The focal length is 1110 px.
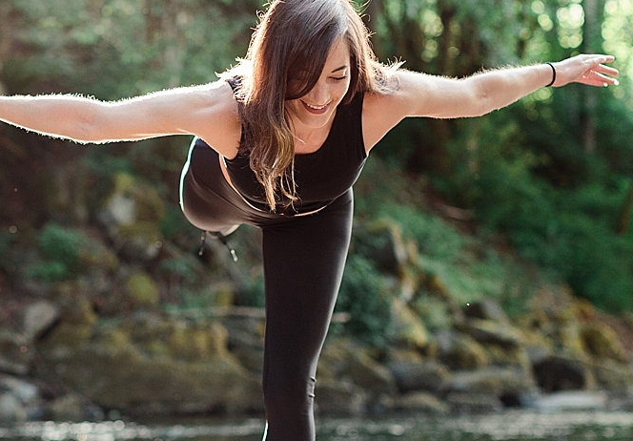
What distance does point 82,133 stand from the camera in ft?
10.5

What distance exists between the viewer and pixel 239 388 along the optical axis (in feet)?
40.1

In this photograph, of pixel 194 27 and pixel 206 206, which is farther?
pixel 194 27

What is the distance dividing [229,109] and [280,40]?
26cm

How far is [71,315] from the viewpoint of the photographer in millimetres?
12797

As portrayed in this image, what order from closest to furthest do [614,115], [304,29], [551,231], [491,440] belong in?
[304,29]
[491,440]
[551,231]
[614,115]

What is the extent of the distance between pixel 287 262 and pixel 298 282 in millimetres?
78

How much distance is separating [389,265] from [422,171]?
21.5 feet

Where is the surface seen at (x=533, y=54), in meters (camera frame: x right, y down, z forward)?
(4.38, -3.39, 23.58)

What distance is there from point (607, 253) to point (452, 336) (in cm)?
576

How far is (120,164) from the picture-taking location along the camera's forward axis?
15.3 metres

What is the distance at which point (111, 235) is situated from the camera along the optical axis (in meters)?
14.5

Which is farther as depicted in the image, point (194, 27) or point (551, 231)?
point (551, 231)

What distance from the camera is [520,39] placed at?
67.8ft

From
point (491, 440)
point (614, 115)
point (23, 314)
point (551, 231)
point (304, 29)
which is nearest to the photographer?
point (304, 29)

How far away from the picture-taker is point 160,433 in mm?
10371

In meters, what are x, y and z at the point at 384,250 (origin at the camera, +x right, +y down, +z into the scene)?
(0.91, 0.41, 15.50)

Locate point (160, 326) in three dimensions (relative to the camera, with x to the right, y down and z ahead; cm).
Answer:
(-177, 121, 1256)

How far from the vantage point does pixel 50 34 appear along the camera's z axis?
15177mm

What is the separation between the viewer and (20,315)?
42.6ft

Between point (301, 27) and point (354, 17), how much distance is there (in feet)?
0.63

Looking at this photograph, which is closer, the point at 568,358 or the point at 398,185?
the point at 568,358

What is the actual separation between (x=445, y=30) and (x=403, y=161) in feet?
8.65
